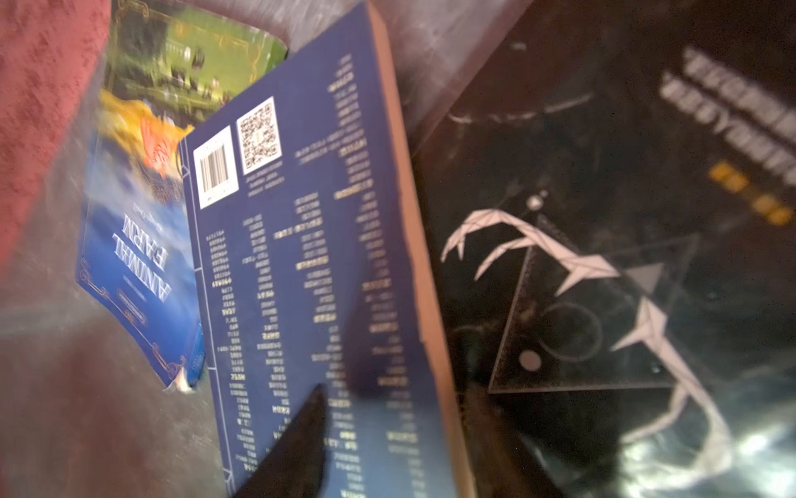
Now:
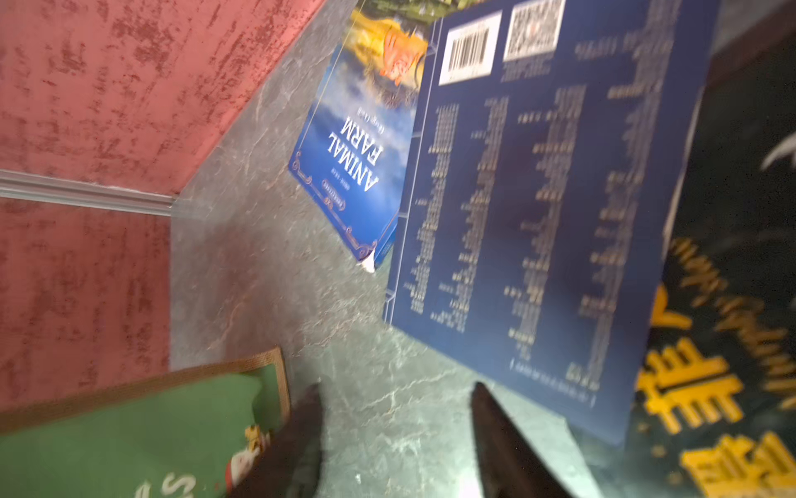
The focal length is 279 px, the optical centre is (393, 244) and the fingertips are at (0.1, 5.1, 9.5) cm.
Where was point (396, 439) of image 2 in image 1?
out of view
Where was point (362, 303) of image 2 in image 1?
[194, 424]
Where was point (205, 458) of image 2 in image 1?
out of view
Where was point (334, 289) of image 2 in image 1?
[166, 411]
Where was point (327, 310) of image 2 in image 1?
[164, 438]
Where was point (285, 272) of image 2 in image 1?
[115, 398]
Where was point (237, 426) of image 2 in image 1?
out of view
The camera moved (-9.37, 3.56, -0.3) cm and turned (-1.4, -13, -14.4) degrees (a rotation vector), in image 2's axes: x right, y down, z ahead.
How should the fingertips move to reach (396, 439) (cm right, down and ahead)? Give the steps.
In image 1: out of view, so can't triangulate
Estimated depth: about 20.5 cm
Right of the camera: about 0.2 cm
Down from the camera: about 13.4 cm
From the fingertips = (right, down, depth) - fingertips = (0.2, 13.4, 20.5) - (0.1, 5.1, 9.5) = (0.1, 8.3, 11.0) cm
Between the fingers? no
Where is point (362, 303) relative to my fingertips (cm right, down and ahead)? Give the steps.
In image 1: (194, 424)
Lens distortion: small
Corrected for the turn = (194, 424) rotated by (1.4, 13, 14.4) degrees = (248, 352)
Parallax in x = 248 - 362 = -114 px
Pixels from centre = 248 - 393 = -145 px
Depth = (focal length * move right - pixels from centre * move ahead) / parallax = (279 * (-9.37) - (-145) * (-0.3)) / (-114) = (-2614.23 - 43.5) / (-114) = -2657.73 / (-114) = 23.3 cm
Right of the camera: about -2.6 cm
Down from the camera: about 4.6 cm
From the fingertips = (right, down, depth) - fingertips = (-2.6, 4.6, 23.3) - (0.1, 5.1, 9.5) = (-2.7, -0.5, 13.8) cm
Between the fingers? no
